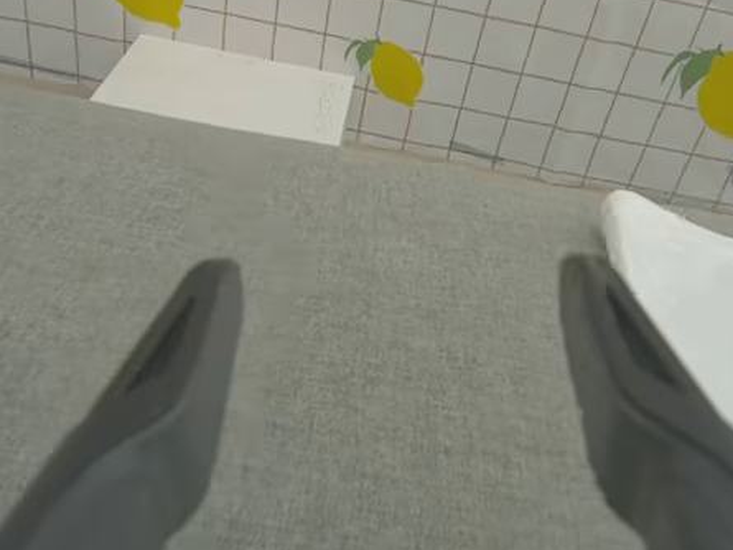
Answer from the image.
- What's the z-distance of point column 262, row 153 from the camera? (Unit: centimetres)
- 28.8 centimetres, roughly.
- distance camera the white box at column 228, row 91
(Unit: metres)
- 0.721 metres from the camera.
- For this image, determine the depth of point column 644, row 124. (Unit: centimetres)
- Around 78.3 centimetres.
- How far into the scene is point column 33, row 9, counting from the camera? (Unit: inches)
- That's 29.7 inches.
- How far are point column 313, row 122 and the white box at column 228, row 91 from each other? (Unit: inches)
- The distance is about 3.4 inches.
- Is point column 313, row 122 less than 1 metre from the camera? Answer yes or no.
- Yes.
